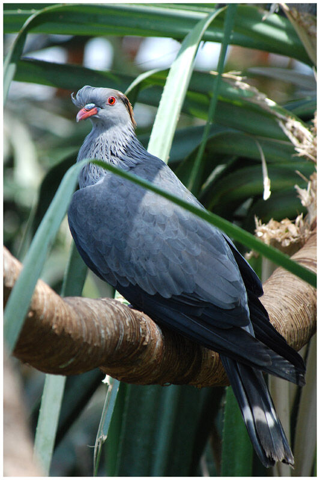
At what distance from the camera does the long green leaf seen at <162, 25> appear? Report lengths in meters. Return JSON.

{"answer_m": 0.868}

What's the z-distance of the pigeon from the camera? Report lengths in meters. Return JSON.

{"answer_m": 0.704}

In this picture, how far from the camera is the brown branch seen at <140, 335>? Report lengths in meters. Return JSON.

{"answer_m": 0.597}

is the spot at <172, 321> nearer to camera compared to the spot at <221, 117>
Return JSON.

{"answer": true}

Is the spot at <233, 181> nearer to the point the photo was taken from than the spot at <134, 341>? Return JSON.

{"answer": false}

